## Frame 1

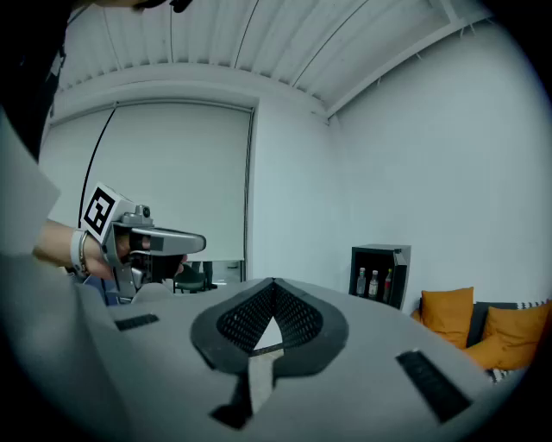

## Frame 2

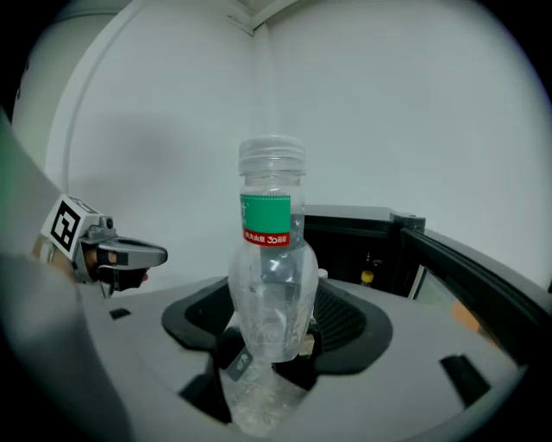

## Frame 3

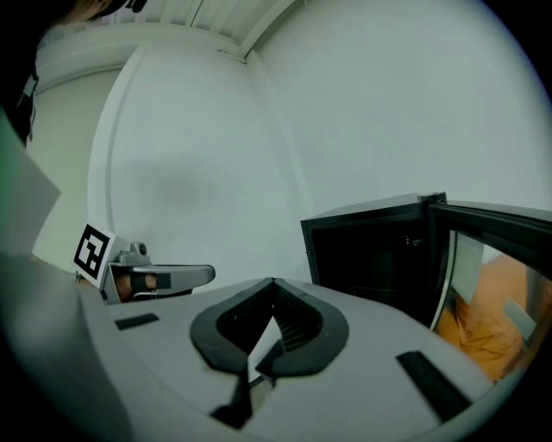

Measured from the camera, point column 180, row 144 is 0.501 meters away.
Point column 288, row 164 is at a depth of 0.827 meters.
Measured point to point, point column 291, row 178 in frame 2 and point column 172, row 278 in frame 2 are 0.685 meters apart.
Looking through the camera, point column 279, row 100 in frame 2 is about 0.631 meters away.
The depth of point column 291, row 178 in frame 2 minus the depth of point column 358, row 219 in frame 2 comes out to -0.168 meters.
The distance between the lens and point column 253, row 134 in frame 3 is 0.796 meters.
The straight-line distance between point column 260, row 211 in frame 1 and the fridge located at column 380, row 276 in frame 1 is 1.067 meters.
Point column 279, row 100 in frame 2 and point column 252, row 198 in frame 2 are 0.900 meters apart.
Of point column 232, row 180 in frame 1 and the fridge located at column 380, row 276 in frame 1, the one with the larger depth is point column 232, row 180 in frame 1.
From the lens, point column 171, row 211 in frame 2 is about 0.464 meters away.
